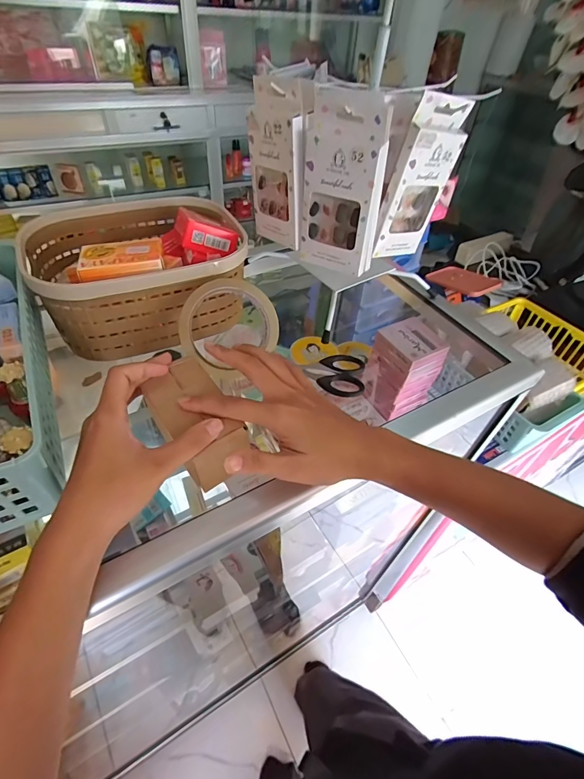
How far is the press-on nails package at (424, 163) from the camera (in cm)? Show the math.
Edges: (423, 88), (409, 255)
Real size ≈ 16.3 cm
Size in pixels = √((423 − 409)² + (255 − 88)²) = 168 px
Focal length ≈ 390 px
Distance from the camera = focal length × real size ÷ size in pixels = 390 × 16.3 ÷ 168 = 37.8 cm
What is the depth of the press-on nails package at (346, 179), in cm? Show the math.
Edges: (353, 86), (330, 270)
Real size ≈ 17.2 cm
Size in pixels = √((353 − 330)² + (270 − 86)²) = 185 px
Distance from the camera = focal length × real size ÷ size in pixels = 390 × 17.2 ÷ 185 = 36.3 cm
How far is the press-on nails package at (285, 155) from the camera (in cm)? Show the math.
Edges: (302, 61), (283, 247)
Real size ≈ 18.2 cm
Size in pixels = √((302 − 283)² + (247 − 61)²) = 187 px
Distance from the camera = focal length × real size ÷ size in pixels = 390 × 18.2 ÷ 187 = 38.0 cm
